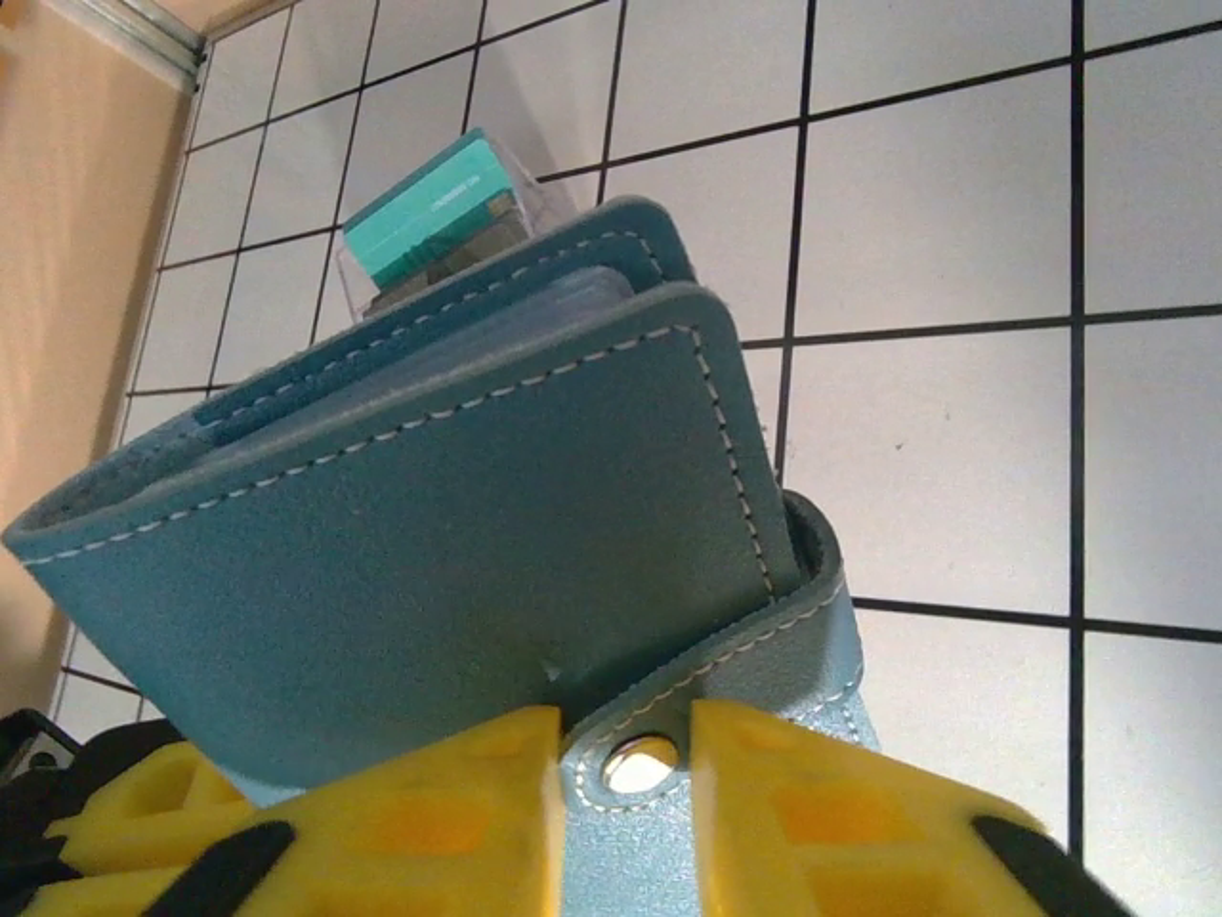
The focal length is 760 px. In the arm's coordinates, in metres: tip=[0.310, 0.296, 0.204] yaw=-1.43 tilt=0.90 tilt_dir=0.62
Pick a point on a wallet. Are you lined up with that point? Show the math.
Wallet: at (499, 501)
Where the gripper would land if lowered vertically: (627, 744)
Error right in the image ≈ 0.005 m, ignoring height (the point only appears left of the landing spot because of the viewpoint)
Error up in the image ≈ 0.022 m
Image right, in the arm's axes = (cos(yaw), sin(yaw)) = (cos(-1.43), sin(-1.43)) = (0.140, -0.990)
Image up, in the arm's axes = (-sin(yaw), cos(yaw)) = (0.990, 0.140)
Move = error right * image right + error up * image up = 0.005 * (0.140, -0.990) + 0.022 * (0.990, 0.140) = (0.022, -0.002) m
Goal = tip + move = (0.310, 0.296) + (0.022, -0.002) = (0.332, 0.294) m
Length of the move = sqrt(0.022^2 + (-0.002)^2) = 0.022 m
Lined up (within 0.02 m)? 0.022 >= 0.02, so no
